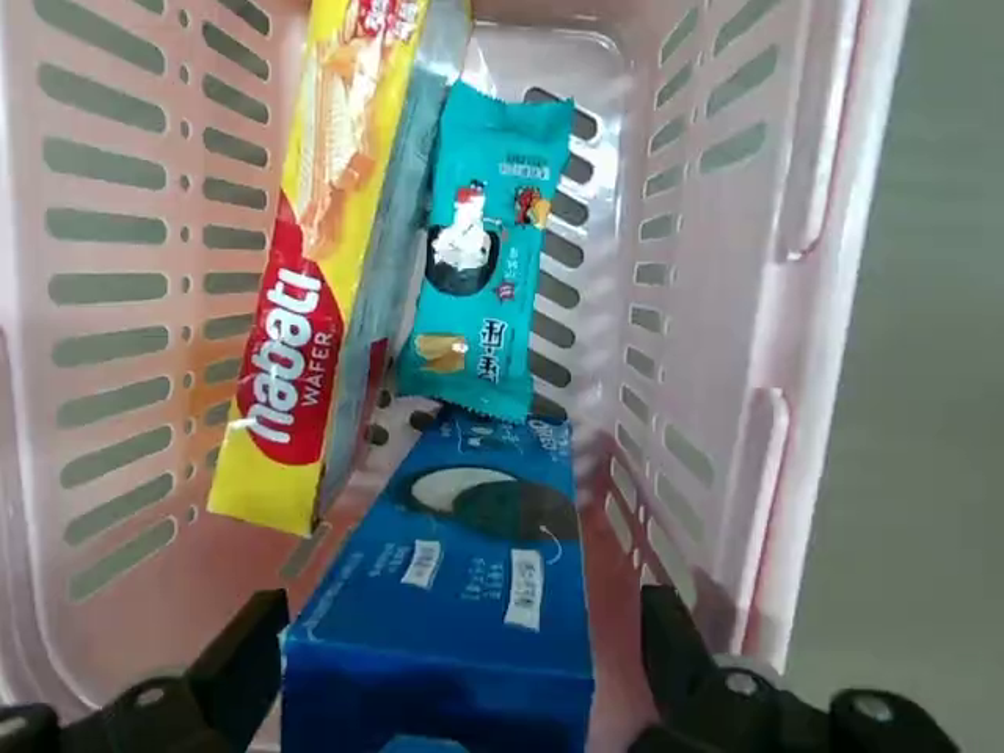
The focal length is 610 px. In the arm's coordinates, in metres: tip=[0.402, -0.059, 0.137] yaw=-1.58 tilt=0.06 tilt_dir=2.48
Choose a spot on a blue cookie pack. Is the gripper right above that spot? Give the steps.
Blue cookie pack: pixel (447, 596)
Where the gripper would land: (470, 591)
Offset right in the picture: about -0.003 m
Offset up in the picture: about 0.013 m
Picture right, in the arm's axes = (cos(yaw), sin(yaw)) = (cos(-1.58), sin(-1.58)) = (-0.009, -1.000)
Picture up, in the arm's axes = (-sin(yaw), cos(yaw)) = (1.000, -0.009)
Move = offset right * picture right + offset up * picture up = -0.003 * (-0.009, -1.000) + 0.013 * (1.000, -0.009) = (0.013, 0.003) m
Target = tip + move = (0.402, -0.059) + (0.013, 0.003) = (0.415, -0.056) m
Distance to move = sqrt(0.013^2 + 0.003^2) = 0.013 m
Lined up (within 0.02 m)? 0.013 < 0.02, so yes
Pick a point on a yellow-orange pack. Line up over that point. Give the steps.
Yellow-orange pack: pixel (320, 298)
Where the gripper would land: (470, 591)
Offset right in the picture: about -0.048 m
Offset up in the picture: about 0.074 m
Picture right, in the arm's axes = (cos(yaw), sin(yaw)) = (cos(-1.58), sin(-1.58)) = (-0.009, -1.000)
Picture up, in the arm's axes = (-sin(yaw), cos(yaw)) = (1.000, -0.009)
Move = offset right * picture right + offset up * picture up = -0.048 * (-0.009, -1.000) + 0.074 * (1.000, -0.009) = (0.074, 0.047) m
Target = tip + move = (0.402, -0.059) + (0.074, 0.047) = (0.476, -0.012) m
Distance to move = sqrt(0.074^2 + 0.047^2) = 0.088 m
Lined up to begin with (within 0.02 m)? 0.088 >= 0.02, so no
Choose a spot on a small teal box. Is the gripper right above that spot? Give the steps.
Small teal box: pixel (482, 250)
Where the gripper would land: (470, 591)
Offset right in the picture: about -0.004 m
Offset up in the picture: about 0.090 m
Picture right, in the arm's axes = (cos(yaw), sin(yaw)) = (cos(-1.58), sin(-1.58)) = (-0.009, -1.000)
Picture up, in the arm's axes = (-sin(yaw), cos(yaw)) = (1.000, -0.009)
Move = offset right * picture right + offset up * picture up = -0.004 * (-0.009, -1.000) + 0.090 * (1.000, -0.009) = (0.090, 0.003) m
Target = tip + move = (0.402, -0.059) + (0.090, 0.003) = (0.492, -0.056) m
Distance to move = sqrt(0.090^2 + 0.003^2) = 0.090 m
Lined up (within 0.02 m)? 0.090 >= 0.02, so no
